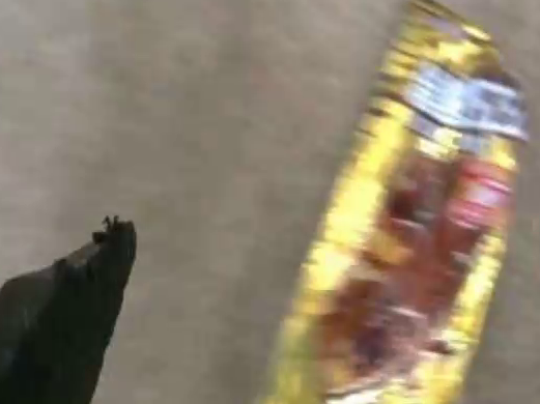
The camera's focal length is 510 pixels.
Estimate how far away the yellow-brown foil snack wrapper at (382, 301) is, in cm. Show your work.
Real size ≈ 7.5 cm
Edge pixels: (302, 271), (479, 339)
Size in pixels = sqrt((479 - 302)^2 + (339 - 271)^2) = 190 px
Distance from the camera = focal length * real size / size in pixels = 510 * 7.5 / 190 = 20.1 cm
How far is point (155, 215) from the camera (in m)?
0.207
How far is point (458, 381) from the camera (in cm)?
20.1
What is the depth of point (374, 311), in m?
0.193
